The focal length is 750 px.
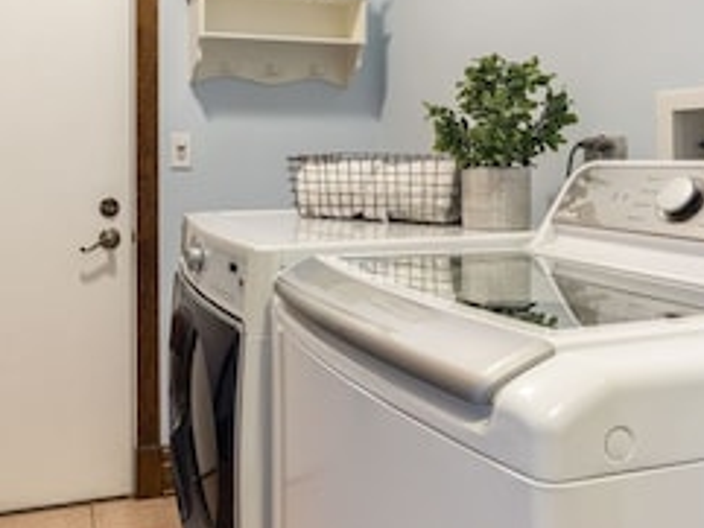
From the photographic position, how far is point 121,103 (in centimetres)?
230

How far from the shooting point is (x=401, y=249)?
4.20 feet

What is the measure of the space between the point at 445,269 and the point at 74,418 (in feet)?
5.51

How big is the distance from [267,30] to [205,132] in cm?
41

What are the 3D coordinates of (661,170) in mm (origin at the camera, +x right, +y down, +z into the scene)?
(475, -157, 1218)

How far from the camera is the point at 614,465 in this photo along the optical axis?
60 cm

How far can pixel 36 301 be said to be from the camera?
2286 millimetres

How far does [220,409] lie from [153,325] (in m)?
1.14

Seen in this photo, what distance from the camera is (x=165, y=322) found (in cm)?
244

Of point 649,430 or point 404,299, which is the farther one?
point 404,299

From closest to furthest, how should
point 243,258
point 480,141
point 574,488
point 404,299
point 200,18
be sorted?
point 574,488 < point 404,299 < point 243,258 < point 480,141 < point 200,18

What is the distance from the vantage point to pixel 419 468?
737 mm

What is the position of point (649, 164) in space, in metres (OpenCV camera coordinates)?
(0.46, -0.17, 1.23)

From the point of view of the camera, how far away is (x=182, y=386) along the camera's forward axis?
157 centimetres

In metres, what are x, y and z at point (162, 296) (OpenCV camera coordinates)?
(-0.63, 0.09, 2.42)

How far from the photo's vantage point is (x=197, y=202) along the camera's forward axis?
245 cm

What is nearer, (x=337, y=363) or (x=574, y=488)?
(x=574, y=488)

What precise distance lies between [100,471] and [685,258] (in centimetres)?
196

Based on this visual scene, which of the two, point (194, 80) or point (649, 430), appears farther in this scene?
point (194, 80)

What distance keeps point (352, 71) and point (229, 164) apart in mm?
546

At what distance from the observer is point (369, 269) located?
3.65 feet

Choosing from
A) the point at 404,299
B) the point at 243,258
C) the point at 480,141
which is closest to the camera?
the point at 404,299

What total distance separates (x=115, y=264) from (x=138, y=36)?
2.43ft
